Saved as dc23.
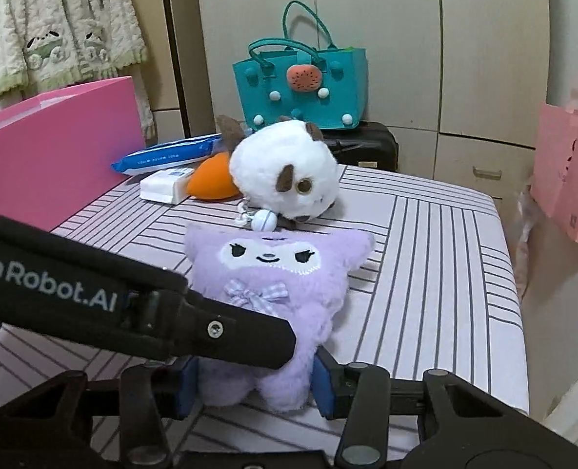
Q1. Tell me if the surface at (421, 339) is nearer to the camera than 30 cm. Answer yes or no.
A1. Yes

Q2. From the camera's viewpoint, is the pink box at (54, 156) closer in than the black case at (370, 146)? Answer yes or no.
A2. Yes

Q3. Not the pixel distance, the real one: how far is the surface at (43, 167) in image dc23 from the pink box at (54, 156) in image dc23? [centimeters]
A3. Estimated: 1.4 cm.

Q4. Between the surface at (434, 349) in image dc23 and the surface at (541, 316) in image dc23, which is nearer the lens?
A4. That's the surface at (434, 349) in image dc23.

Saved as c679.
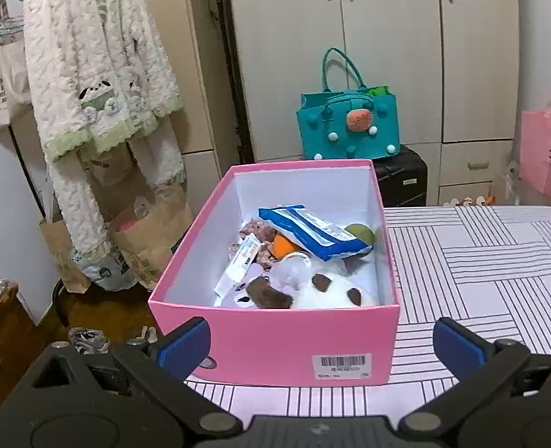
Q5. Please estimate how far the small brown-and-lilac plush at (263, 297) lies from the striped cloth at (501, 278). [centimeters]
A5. 29.4 cm

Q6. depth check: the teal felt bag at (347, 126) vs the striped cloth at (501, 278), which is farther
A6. It's the teal felt bag.

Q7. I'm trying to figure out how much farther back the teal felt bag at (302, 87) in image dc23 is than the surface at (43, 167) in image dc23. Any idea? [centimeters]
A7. 54.1 cm farther.

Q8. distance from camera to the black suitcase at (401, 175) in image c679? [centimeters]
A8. About 100.0 cm from the camera.

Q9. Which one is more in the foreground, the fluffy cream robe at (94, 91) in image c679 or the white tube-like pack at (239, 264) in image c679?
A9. Looks like the white tube-like pack.

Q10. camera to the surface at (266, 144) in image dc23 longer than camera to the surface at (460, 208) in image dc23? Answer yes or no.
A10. No

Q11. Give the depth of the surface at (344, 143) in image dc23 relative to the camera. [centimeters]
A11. About 84.6 cm.

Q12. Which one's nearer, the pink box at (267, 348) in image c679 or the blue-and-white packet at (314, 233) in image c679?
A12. Pretty sure it's the pink box.

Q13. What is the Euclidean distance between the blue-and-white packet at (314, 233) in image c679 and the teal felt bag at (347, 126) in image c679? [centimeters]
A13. About 63.6 cm apart.

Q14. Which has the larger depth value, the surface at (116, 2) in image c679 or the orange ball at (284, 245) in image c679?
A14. Probably the surface at (116, 2) in image c679.

